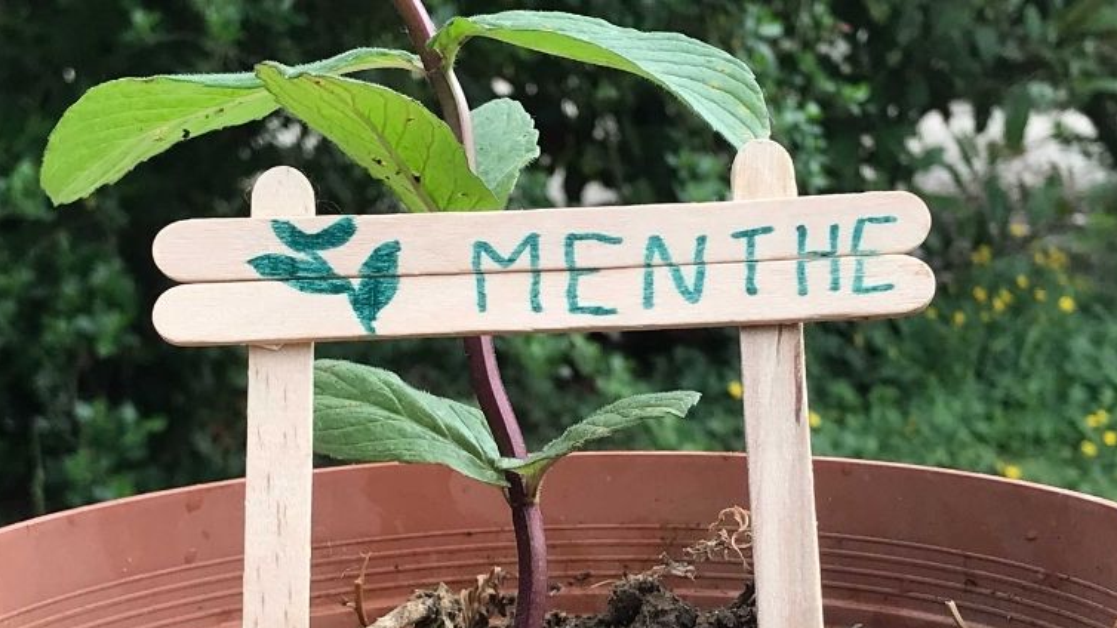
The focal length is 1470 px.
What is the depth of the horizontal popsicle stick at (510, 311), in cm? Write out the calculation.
Endpoints: (151, 316), (933, 286)
Actual size: about 11.5 cm
Size in pixels = sqrt((933 - 151)^2 + (316 - 286)^2) = 783 px
Distance from the camera = focal length * actual size / size in pixels = 1470 * 11.5 / 783 = 21.6 cm
